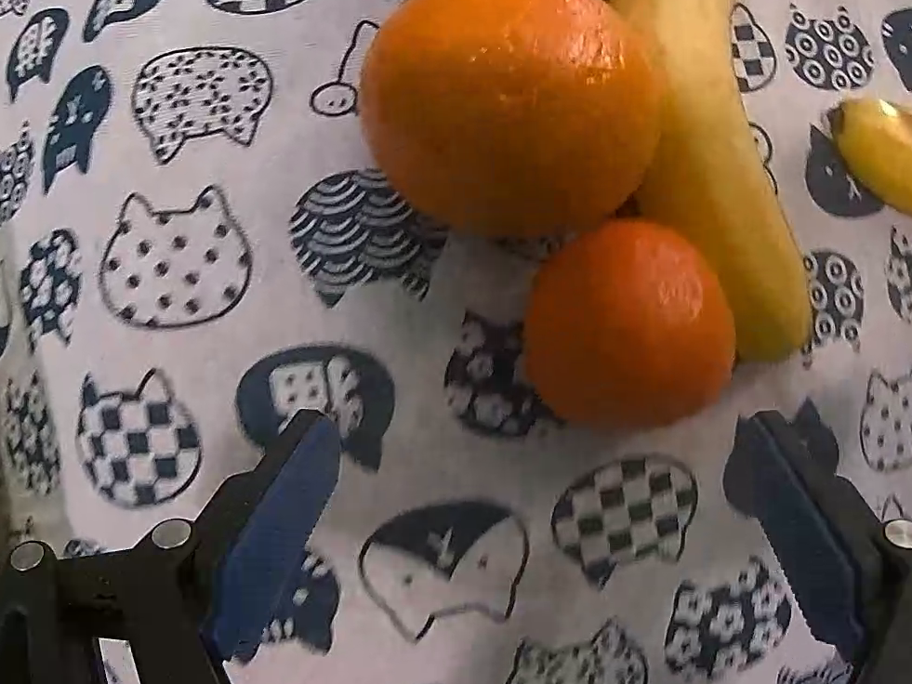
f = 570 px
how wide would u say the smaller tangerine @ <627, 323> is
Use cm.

5 cm

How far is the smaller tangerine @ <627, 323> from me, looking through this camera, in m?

0.11 m

